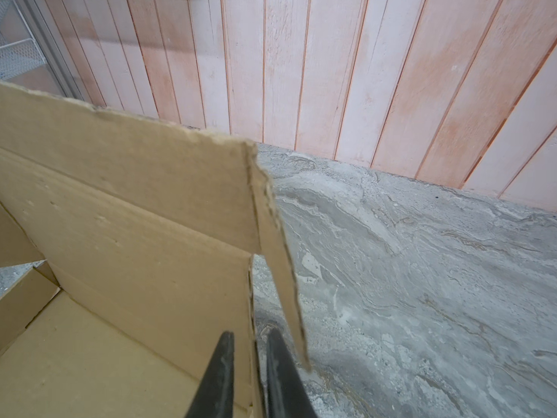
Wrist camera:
Q1. How far into the scene is the spot at 151,65, counting from the camera? I need it in meters. Just the number.
A1. 0.51

Q2. How far is the spot at 466,47 from me, looking through this camera? I need it in meters. Just the number.
A2. 0.34

Q3. What's the camera depth reading for the spot at 400,211? I need it in meters. Just the number.
A3. 0.41

Q4. I'm trying to figure out if the spot at 543,254 or the spot at 403,340 is closer to the camera. Which?
A4. spot at 403,340

Q5. Report the depth difference of the spot at 302,147 with respect to the spot at 397,281. I need it in meters. Just the number.
A5. 0.17

